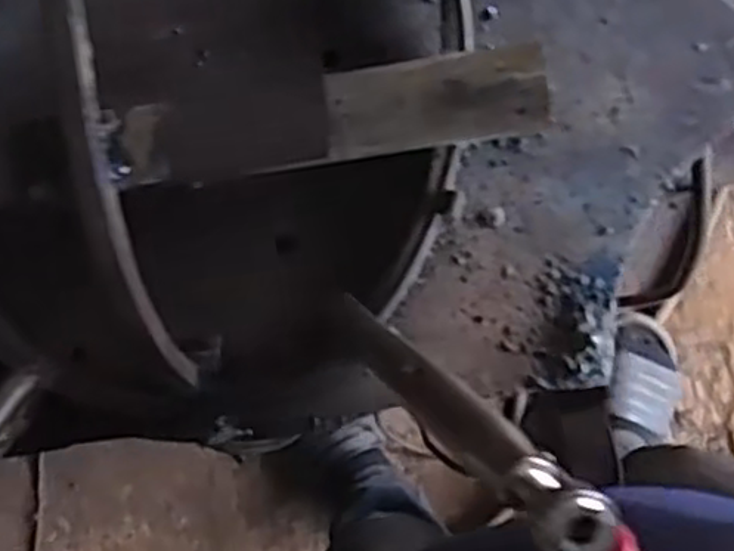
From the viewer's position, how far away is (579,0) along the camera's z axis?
38.0 centimetres

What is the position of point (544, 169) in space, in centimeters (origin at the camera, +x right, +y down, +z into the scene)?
(6.9, -4.2, 37.8)

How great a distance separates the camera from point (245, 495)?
1.212 m

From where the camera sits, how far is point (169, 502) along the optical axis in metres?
1.231

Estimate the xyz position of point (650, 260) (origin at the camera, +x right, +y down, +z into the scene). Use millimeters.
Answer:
(343, -20, 1186)

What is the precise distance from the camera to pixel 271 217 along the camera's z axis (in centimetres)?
38.8

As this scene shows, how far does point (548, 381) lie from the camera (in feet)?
1.221

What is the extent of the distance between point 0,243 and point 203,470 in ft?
2.959

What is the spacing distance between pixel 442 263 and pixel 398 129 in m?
0.066

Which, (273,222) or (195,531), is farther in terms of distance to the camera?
(195,531)

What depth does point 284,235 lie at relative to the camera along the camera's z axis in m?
0.387

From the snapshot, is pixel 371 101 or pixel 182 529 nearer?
pixel 371 101

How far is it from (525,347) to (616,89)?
107 mm

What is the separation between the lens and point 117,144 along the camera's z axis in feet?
0.966

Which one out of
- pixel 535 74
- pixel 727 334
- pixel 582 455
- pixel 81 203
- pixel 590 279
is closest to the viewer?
pixel 81 203

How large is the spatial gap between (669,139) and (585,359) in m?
0.091

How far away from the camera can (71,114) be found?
0.924ft

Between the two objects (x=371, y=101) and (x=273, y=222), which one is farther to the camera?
(x=273, y=222)

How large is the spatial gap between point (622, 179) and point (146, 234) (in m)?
0.190

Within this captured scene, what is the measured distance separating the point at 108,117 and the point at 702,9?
0.764ft

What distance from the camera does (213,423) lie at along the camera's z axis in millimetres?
368

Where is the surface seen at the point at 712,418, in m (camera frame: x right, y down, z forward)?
(0.410, 0.169, 1.185)

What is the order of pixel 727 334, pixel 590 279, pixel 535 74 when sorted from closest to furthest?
pixel 535 74
pixel 590 279
pixel 727 334
